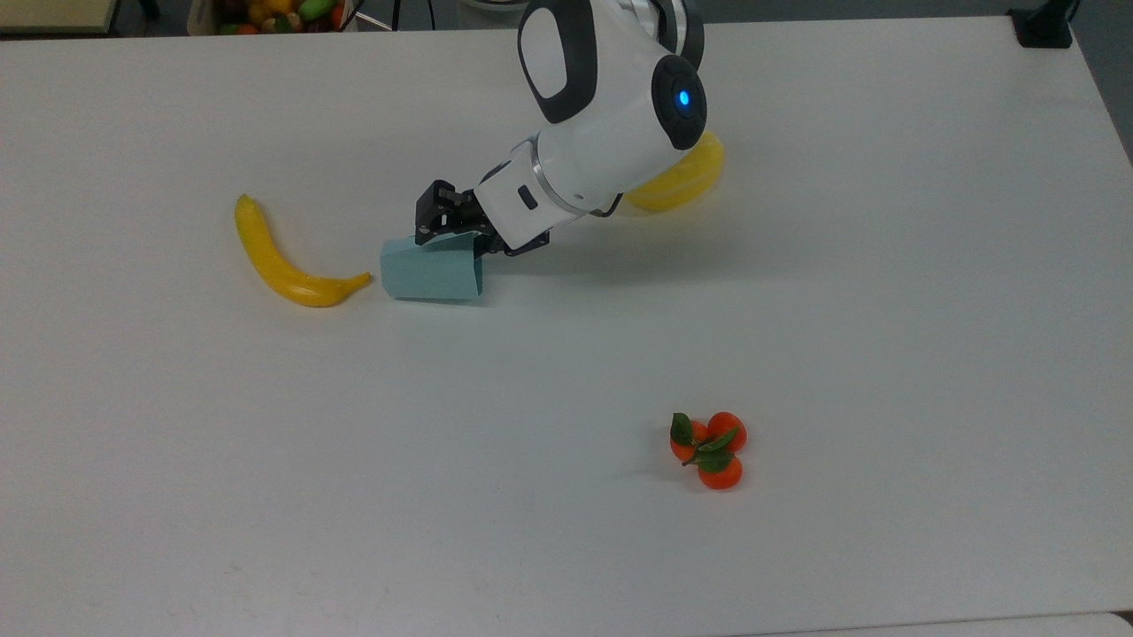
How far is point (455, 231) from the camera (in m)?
0.802
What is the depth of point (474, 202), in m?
0.760
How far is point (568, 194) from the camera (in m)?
0.676
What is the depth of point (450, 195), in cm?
76.3
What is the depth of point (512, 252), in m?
0.861
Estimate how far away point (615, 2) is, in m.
0.637
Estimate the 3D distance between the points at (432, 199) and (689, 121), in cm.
27.5
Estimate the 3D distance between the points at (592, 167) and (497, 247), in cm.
23.5
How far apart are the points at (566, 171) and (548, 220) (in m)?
0.049
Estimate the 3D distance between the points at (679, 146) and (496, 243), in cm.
27.4
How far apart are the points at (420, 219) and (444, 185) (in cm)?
4.9
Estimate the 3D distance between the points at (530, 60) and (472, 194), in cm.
16.3
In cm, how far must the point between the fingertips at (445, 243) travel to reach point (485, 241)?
4.5
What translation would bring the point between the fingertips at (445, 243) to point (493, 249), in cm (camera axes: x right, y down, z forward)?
5.4, 0.8, -1.5
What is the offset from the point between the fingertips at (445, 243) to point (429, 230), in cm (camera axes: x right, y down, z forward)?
-0.7, -0.8, -6.0
